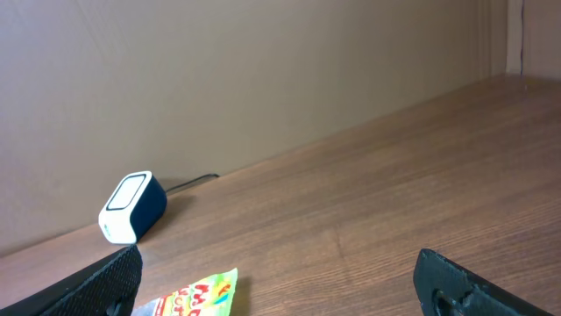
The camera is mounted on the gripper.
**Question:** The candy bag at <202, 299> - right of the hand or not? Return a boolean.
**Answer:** False

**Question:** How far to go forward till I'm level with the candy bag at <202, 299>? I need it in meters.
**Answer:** 0.143

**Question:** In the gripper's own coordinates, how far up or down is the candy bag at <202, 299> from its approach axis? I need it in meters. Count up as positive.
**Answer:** -0.198

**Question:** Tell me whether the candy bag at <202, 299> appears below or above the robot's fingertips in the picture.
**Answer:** Below

